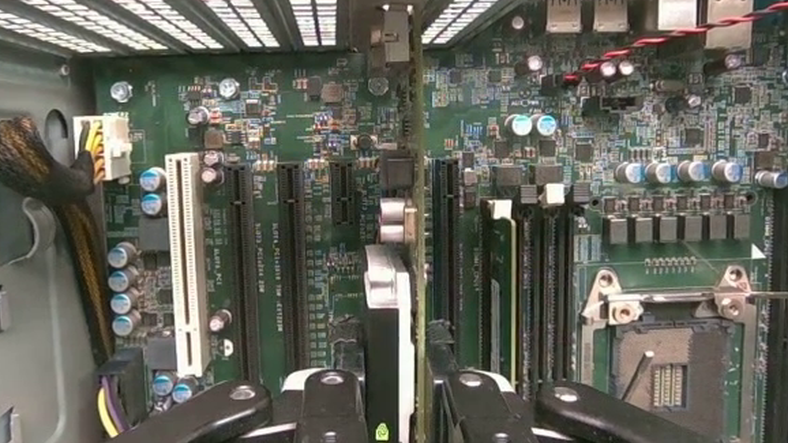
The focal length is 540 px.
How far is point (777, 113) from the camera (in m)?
0.220
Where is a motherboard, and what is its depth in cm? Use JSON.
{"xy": [593, 226], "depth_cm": 22.1}
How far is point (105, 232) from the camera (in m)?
0.213
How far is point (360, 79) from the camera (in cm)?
21.3
